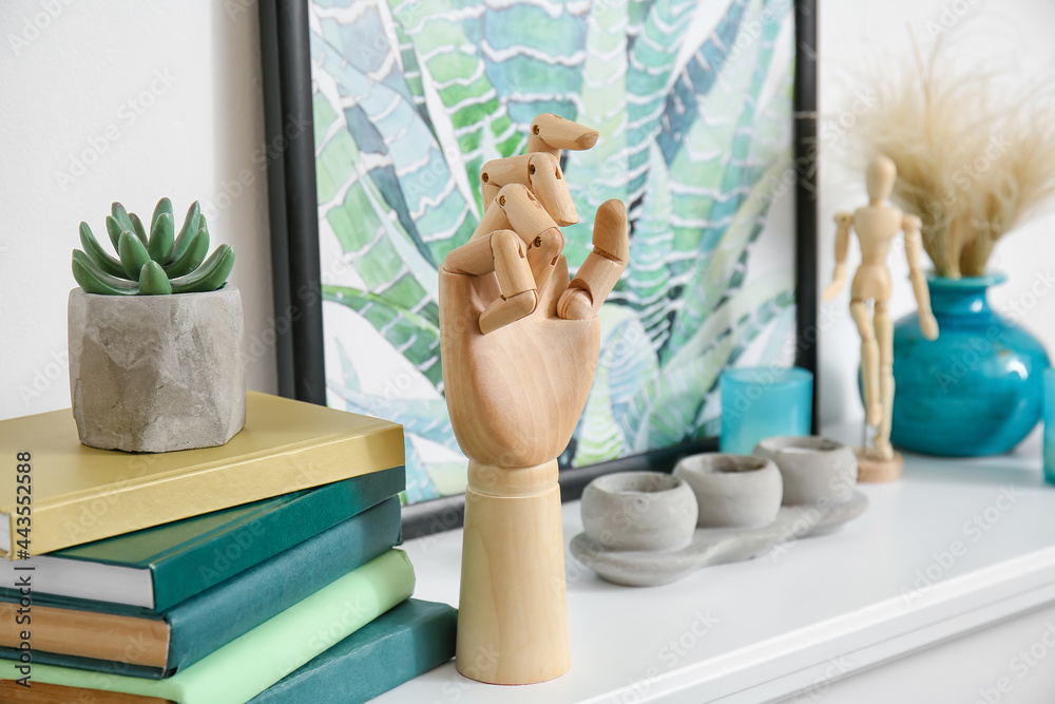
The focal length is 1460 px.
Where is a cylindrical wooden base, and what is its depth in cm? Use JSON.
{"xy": [513, 576], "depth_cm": 75.3}
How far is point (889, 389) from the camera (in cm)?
111.8
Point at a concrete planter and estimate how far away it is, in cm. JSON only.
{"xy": [157, 369], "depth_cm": 72.4}
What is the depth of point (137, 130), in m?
0.866
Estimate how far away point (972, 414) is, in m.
1.132
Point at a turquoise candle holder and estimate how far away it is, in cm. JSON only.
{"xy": [764, 405], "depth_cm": 108.7}
